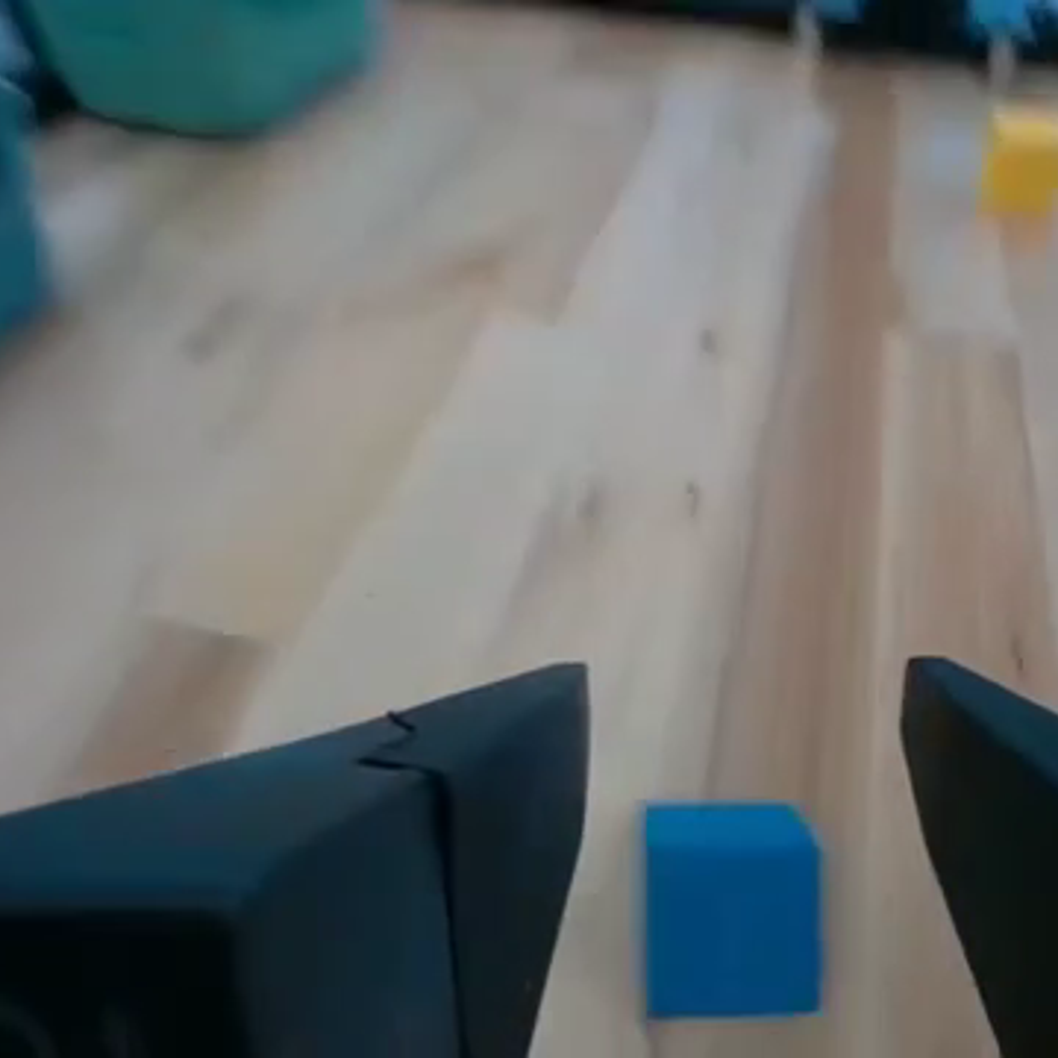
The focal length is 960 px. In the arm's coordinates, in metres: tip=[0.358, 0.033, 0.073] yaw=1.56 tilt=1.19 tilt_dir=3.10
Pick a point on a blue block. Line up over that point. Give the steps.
Blue block: pixel (736, 862)
Spot straight below the gripper: (686, 993)
Error right in the image ≈ 0.009 m
Error up in the image ≈ 0.020 m
Image right, in the arm's axes = (cos(yaw), sin(yaw)) = (cos(1.56), sin(1.56)) = (0.011, 1.000)
Image up, in the arm's axes = (-sin(yaw), cos(yaw)) = (-1.000, 0.011)
Move = error right × image right + error up × image up = 0.009 × (0.011, 1.000) + 0.020 × (-1.000, 0.011) = (-0.020, 0.009) m
Goal = tip + move = (0.358, 0.033) + (-0.020, 0.009) = (0.338, 0.042) m
Distance to move = √((-0.020)² + 0.009²) = 0.022 m
Lined up already (within 0.02 m)? 0.022 ≥ 0.02, so no
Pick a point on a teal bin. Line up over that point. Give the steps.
Teal bin: pixel (207, 69)
Spot straight below the gripper: (686, 993)
Error right in the image ≈ -0.186 m
Error up in the image ≈ 0.334 m
Image right, in the arm's axes = (cos(yaw), sin(yaw)) = (cos(1.56), sin(1.56)) = (0.011, 1.000)
Image up, in the arm's axes = (-sin(yaw), cos(yaw)) = (-1.000, 0.011)
Move = error right × image right + error up × image up = -0.186 × (0.011, 1.000) + 0.334 × (-1.000, 0.011) = (-0.336, -0.182) m
Goal = tip + move = (0.358, 0.033) + (-0.336, -0.182) = (0.022, -0.149) m
Distance to move = √((-0.336)² + (-0.182)²) = 0.382 m
Lined up already (within 0.02 m)? 0.382 ≥ 0.02, so no
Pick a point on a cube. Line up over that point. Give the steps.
Cube: pixel (1030, 130)
Spot straight below the gripper: (686, 993)
Error right in the image ≈ 0.145 m
Error up in the image ≈ 0.330 m
Image right, in the arm's axes = (cos(yaw), sin(yaw)) = (cos(1.56), sin(1.56)) = (0.011, 1.000)
Image up, in the arm's axes = (-sin(yaw), cos(yaw)) = (-1.000, 0.011)
Move = error right × image right + error up × image up = 0.145 × (0.011, 1.000) + 0.330 × (-1.000, 0.011) = (-0.328, 0.149) m
Goal = tip + move = (0.358, 0.033) + (-0.328, 0.149) = (0.030, 0.182) m
Distance to move = √((-0.328)² + 0.149²) = 0.360 m
Lined up already (within 0.02 m)? 0.360 ≥ 0.02, so no
